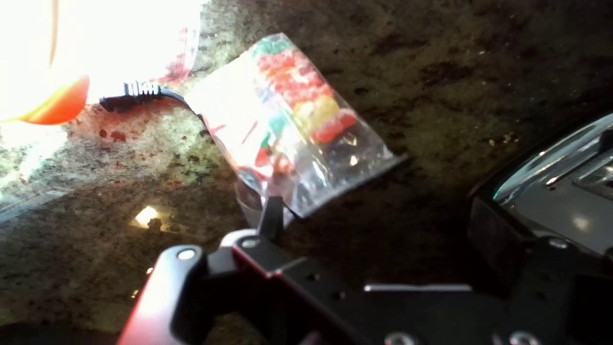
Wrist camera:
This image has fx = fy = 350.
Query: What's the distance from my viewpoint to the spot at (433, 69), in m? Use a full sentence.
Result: The estimated depth of the spot at (433, 69) from the camera is 0.263 meters.
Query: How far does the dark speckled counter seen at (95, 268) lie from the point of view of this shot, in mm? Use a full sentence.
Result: The dark speckled counter seen at (95, 268) is at a depth of 292 millimeters.
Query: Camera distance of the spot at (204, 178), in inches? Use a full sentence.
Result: The estimated depth of the spot at (204, 178) from the camera is 10.9 inches.
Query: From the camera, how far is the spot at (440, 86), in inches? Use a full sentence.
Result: From where the picture was taken, the spot at (440, 86) is about 10.5 inches away.
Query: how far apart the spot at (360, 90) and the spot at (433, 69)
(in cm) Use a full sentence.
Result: The vector from the spot at (360, 90) to the spot at (433, 69) has a length of 5.6 centimeters.
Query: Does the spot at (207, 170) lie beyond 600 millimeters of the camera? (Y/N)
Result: N
